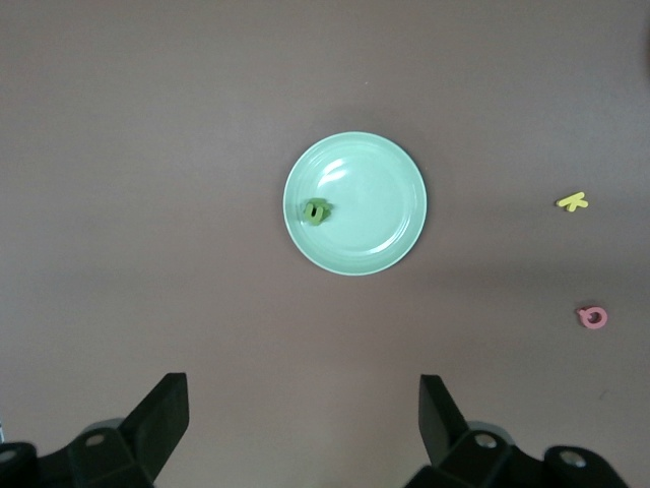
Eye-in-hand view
In this photo, does the spot at pixel (435, 56) lie less than 0.4 m from the point the shot was taken from?
no
Give the pixel coordinates of the green plate.
(382, 182)
